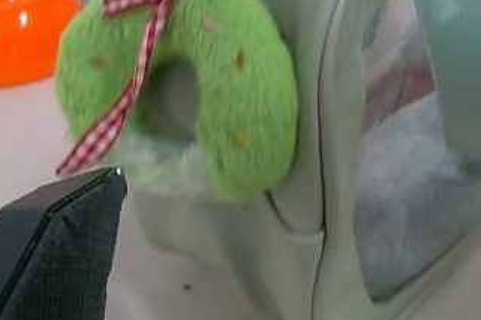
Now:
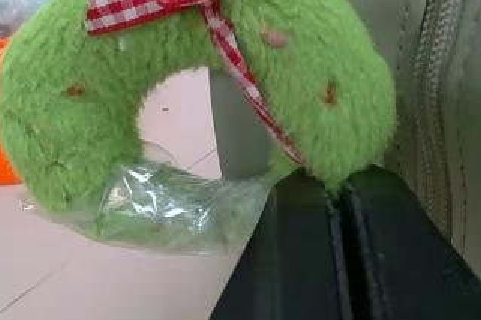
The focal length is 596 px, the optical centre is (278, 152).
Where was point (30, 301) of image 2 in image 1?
out of view
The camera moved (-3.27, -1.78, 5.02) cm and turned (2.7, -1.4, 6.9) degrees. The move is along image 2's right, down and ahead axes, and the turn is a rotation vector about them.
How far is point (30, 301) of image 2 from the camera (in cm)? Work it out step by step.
Match in image 1: out of view, so can't triangulate
Estimated depth ≈ 24.9 cm
